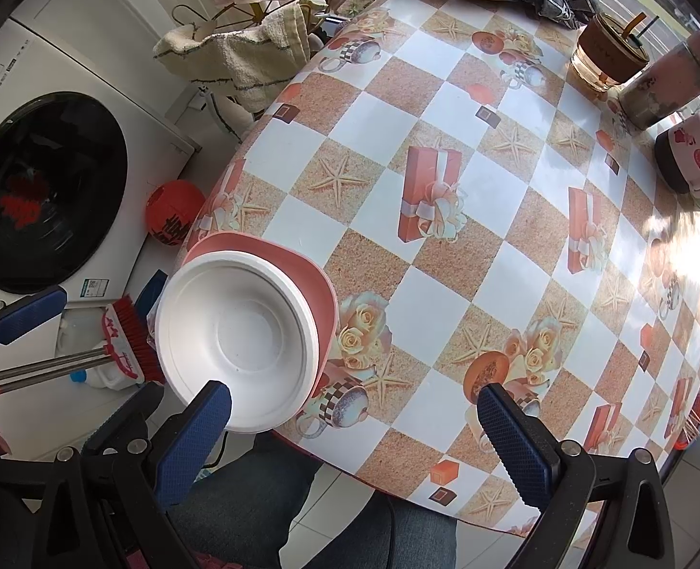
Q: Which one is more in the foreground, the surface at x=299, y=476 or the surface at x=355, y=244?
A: The surface at x=355, y=244
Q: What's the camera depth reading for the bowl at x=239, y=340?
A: 23.4 centimeters
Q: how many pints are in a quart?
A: two pints
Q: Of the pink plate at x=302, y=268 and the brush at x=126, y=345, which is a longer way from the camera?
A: The brush
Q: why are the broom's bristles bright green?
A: they're not green, they're red
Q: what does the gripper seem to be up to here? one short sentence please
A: it seems to be handling or stacking dishes on a table.
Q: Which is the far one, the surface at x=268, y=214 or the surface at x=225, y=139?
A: The surface at x=225, y=139
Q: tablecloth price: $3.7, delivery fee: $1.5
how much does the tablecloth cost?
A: the tablecloth costs $3.7.
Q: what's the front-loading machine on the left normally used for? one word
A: laundry
